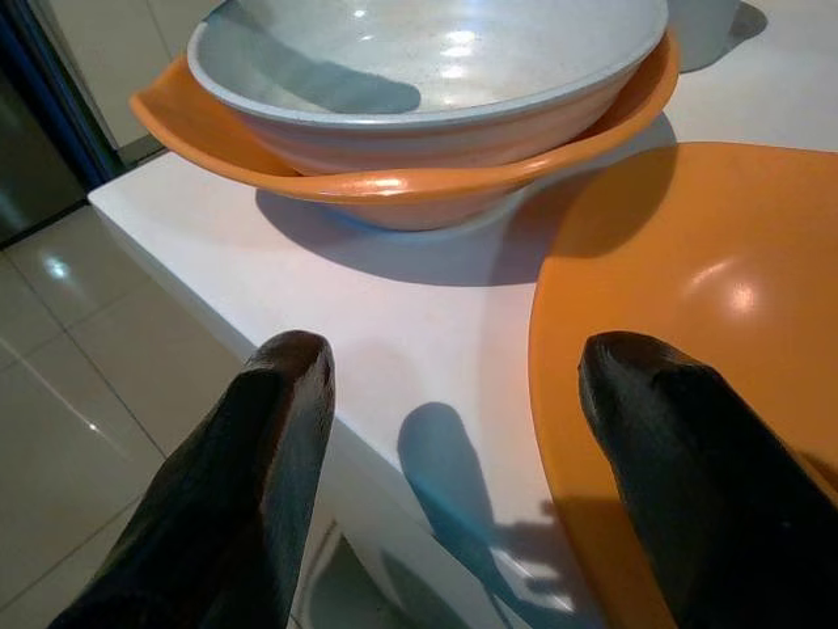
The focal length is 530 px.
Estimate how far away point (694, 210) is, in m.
0.19
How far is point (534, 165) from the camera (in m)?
0.14
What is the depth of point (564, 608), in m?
0.12
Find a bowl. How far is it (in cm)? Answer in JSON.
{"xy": [347, 85], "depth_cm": 24.2}
